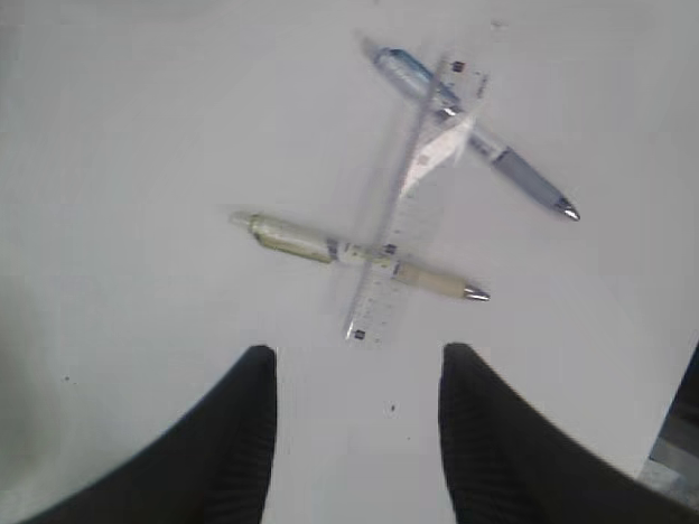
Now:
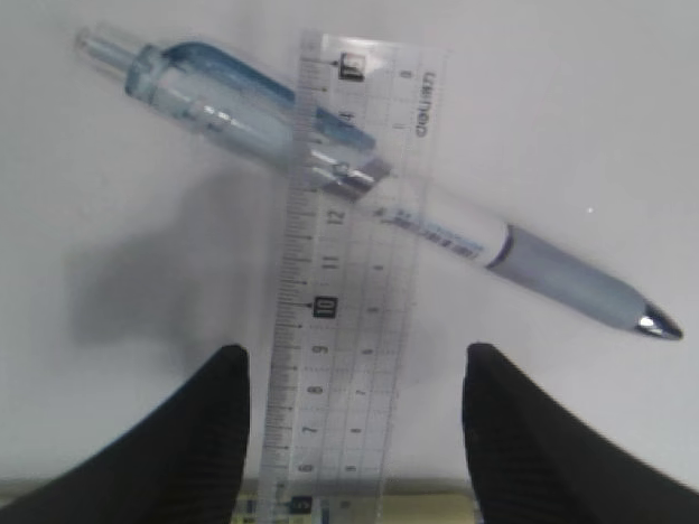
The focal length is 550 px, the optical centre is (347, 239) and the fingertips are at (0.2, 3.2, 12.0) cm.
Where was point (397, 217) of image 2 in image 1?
[459, 130]
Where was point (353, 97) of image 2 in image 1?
[454, 78]
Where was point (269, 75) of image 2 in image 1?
[425, 65]
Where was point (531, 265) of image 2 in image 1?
[511, 163]
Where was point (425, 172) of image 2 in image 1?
[475, 115]
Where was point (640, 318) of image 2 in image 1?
[557, 201]
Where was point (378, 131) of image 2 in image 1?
[460, 94]
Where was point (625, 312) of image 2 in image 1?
[550, 197]
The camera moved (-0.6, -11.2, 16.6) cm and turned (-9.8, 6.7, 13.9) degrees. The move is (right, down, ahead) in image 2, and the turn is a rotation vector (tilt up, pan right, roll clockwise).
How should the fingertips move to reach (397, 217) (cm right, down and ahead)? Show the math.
Match in image 1: (459, 130)
Lens distortion: small
Without the rotation = (459, 130) rotated by (9.8, -6.7, -13.9) degrees = (356, 14)
Disparity in y = 14 − 217 = -203 px
Pixels from centre = 14 − 239 = -225 px
Depth = (focal length × move down − pixels from centre × move ahead) / disparity = (550 × (-11.2) − (-225) × 16.6) / (-203) = (-6160 − (-3735)) / (-203) = -2425 / (-203) = 11.9 cm
Right of the camera = (x − centre x) × depth / focal length = (397 − 347) × 11.9 / 550 = 1.1 cm
Down from the camera = (y − centre y) × depth / focal length = (217 − 239) × 11.9 / 550 = -0.5 cm
From the fingertips = (right, down, depth) − fingertips = (1.1, -0.5, 11.9) − (0.2, 3.2, 12.0) = (0.9, -3.7, -0.1) cm
Between the fingers? no
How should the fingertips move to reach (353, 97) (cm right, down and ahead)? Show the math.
Match in image 1: (454, 78)
Lens distortion: small
Without the rotation = (454, 78) rotated by (9.8, -6.7, -13.9) degrees = (338, -42)
Disparity in y = -42 − 97 = -139 px
Pixels from centre = -42 − 239 = -281 px
Depth = (focal length × move down − pixels from centre × move ahead) / disparity = (550 × (-11.2) − (-281) × 16.6) / (-139) = (-6160 − (-4664.6)) / (-139) = -1495.4 / (-139) = 10.8 cm
Right of the camera = (x − centre x) × depth / focal length = (353 − 347) × 10.8 / 550 = 0.1 cm
Down from the camera = (y − centre y) × depth / focal length = (97 − 239) × 10.8 / 550 = -2.8 cm
From the fingertips = (right, down, depth) − fingertips = (0.1, -2.8, 10.8) − (0.2, 3.2, 12.0) = (-0.1, -6.0, -1.2) cm
Between the fingers? no
